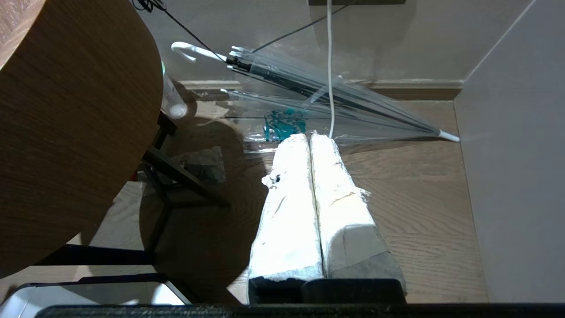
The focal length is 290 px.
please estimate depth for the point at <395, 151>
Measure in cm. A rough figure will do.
75

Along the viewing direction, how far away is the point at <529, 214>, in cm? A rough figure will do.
50

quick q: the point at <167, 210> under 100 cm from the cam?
yes

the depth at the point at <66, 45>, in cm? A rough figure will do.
20

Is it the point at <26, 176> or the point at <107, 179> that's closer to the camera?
point at <26, 176>

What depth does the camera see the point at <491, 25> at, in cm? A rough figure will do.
54

